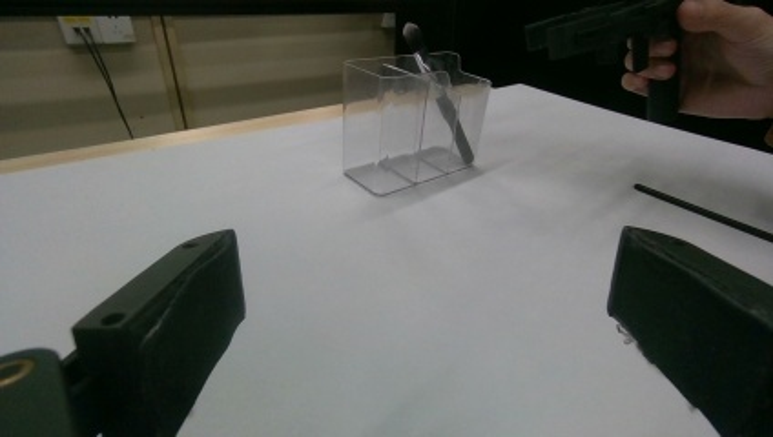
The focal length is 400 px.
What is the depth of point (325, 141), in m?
0.434
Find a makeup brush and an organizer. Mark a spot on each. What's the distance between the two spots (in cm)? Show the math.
Makeup brush: at (411, 33), depth ≈ 35.2 cm
Organizer: at (414, 110), depth ≈ 31.4 cm
Gap in the image plane ≈ 7.9 cm
Depth gap = 35.2 - 31.4 = 3.8 cm
Distance = √(gap in the image plane² + depth gap²) = √(7.9² + 3.8²) = 8.8 cm
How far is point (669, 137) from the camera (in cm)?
51.5
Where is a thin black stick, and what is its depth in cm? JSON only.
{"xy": [669, 199], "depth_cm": 36.5}
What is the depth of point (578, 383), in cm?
19.7
